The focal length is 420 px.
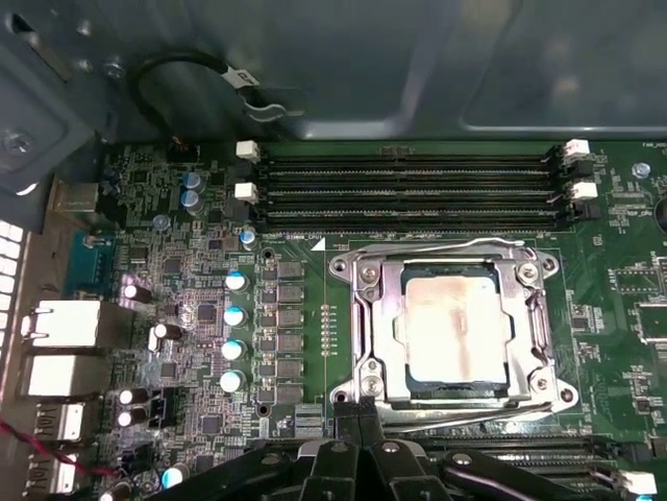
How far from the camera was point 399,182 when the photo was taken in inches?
7.54

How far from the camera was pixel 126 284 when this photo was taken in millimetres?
182

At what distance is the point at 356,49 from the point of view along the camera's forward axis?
0.148 meters

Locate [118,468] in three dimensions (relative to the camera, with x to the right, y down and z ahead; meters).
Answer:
(-0.077, 0.077, 0.148)

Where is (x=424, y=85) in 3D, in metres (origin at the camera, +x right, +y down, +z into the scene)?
(0.038, -0.068, 0.166)

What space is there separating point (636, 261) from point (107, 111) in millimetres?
233

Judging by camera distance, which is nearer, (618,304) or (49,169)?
(49,169)

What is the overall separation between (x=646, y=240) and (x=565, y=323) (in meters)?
0.057

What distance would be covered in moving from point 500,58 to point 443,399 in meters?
0.132

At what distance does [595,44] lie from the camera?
144mm

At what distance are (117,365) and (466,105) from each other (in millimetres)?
186

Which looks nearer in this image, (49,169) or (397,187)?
(49,169)

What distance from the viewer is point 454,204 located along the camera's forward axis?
190 mm

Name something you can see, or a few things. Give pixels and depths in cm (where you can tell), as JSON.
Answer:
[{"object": "silvery cpu cover", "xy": [381, 326], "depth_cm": 17.2}, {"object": "black cable", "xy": [184, 57]}]

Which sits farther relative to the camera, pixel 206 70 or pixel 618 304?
pixel 618 304

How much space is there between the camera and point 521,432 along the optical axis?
166 millimetres

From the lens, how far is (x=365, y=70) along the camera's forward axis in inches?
6.25

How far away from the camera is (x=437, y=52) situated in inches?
5.86
